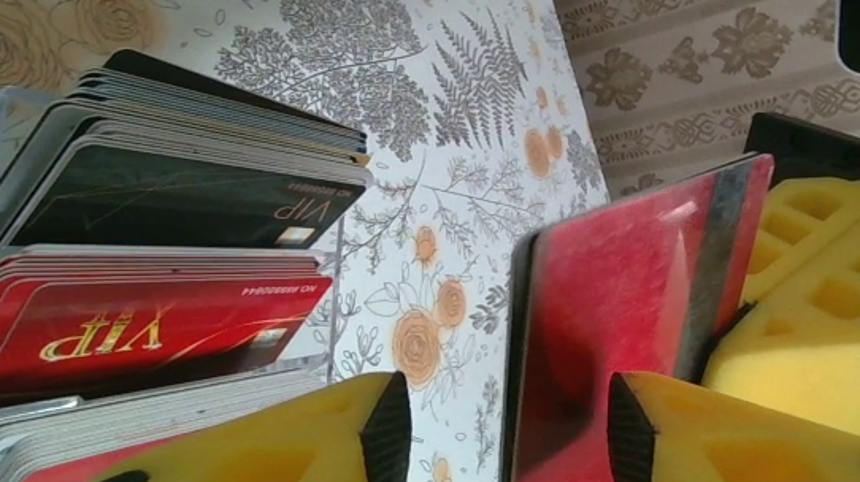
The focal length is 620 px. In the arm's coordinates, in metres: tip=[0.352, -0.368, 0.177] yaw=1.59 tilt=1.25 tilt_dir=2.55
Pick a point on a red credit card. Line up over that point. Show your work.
Red credit card: pixel (73, 332)
Where the gripper would land: (509, 399)
Error right in the picture ≈ -0.015 m
Error up in the picture ≈ 0.019 m
Picture right, in the arm's axes = (cos(yaw), sin(yaw)) = (cos(1.59), sin(1.59)) = (-0.019, 1.000)
Picture up, in the arm's axes = (-sin(yaw), cos(yaw)) = (-1.000, -0.019)
Move = error right × picture right + error up × picture up = -0.015 × (-0.019, 1.000) + 0.019 × (-1.000, -0.019) = (-0.019, -0.015) m
Goal = tip + move = (0.352, -0.368) + (-0.019, -0.015) = (0.333, -0.383) m
Length of the move = √((-0.019)² + (-0.015)²) = 0.024 m
Lined up before the move (within 0.02 m)? 0.024 ≥ 0.02, so no
